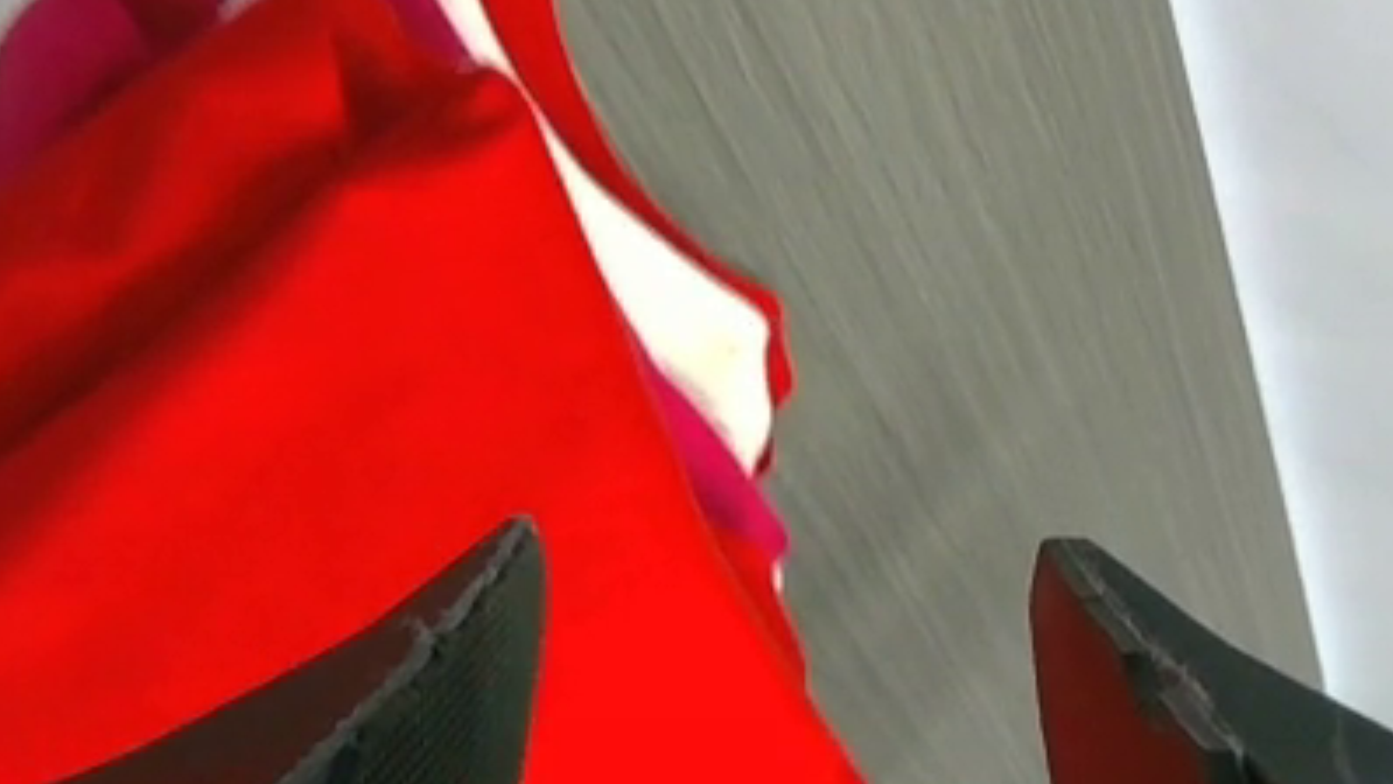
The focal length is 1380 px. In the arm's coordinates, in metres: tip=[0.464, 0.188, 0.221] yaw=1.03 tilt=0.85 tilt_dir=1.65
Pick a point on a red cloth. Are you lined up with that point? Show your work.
Red cloth: at (145, 481)
Spot straight below the gripper: (378, 257)
Gap right in the picture: about -0.040 m
Gap up in the picture: about -0.025 m
Picture right, in the arm's axes = (cos(yaw), sin(yaw)) = (cos(1.03), sin(1.03)) = (0.515, 0.857)
Picture up, in the arm's axes = (-sin(yaw), cos(yaw)) = (-0.857, 0.515)
Move = gap right * picture right + gap up * picture up = -0.040 * (0.515, 0.857) + (-0.025) * (-0.857, 0.515) = (0.001, -0.047) m
New position = tip + move = (0.464, 0.188) + (0.001, -0.047) = (0.465, 0.141) m
Distance to move = sqrt(0.001^2 + (-0.047)^2) = 0.047 m
Lined up (within 0.02 m)? 0.047 >= 0.02, so no
